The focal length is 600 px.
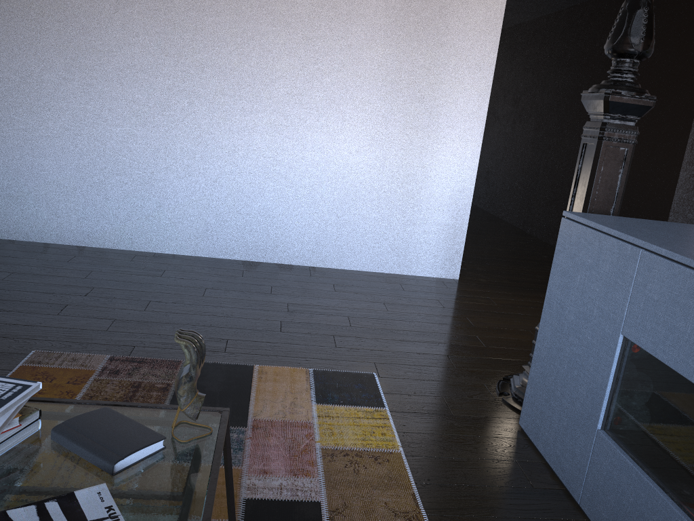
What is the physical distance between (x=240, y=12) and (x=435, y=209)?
182cm

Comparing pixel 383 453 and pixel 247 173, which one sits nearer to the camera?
pixel 383 453

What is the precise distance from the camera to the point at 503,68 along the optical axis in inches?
317

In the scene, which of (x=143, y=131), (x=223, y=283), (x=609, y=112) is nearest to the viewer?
(x=609, y=112)

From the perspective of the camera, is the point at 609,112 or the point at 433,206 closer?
the point at 609,112

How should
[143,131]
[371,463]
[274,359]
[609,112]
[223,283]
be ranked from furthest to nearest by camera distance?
[143,131] > [223,283] > [274,359] > [609,112] > [371,463]

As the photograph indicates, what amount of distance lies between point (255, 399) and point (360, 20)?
266cm

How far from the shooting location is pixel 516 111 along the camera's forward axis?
24.5ft

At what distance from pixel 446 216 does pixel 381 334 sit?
146cm

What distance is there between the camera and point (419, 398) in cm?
243

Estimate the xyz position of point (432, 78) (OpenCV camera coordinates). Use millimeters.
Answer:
(571, -1238, 4004)

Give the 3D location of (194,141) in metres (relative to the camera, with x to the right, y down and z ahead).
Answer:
(-1.00, -0.81, 3.95)

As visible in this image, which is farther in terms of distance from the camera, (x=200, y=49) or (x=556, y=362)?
(x=200, y=49)

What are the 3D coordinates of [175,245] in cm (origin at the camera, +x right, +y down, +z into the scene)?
(-117, -13, 411)

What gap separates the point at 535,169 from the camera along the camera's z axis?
6798mm

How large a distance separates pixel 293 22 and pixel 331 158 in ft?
2.92

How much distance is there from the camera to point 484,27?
13.0 feet

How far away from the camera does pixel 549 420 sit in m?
2.06

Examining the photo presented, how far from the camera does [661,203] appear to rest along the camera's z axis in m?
4.53

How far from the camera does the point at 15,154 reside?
3855 mm

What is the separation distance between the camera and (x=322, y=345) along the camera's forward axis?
9.37 feet

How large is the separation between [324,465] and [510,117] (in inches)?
262

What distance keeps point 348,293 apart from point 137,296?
1.24 meters
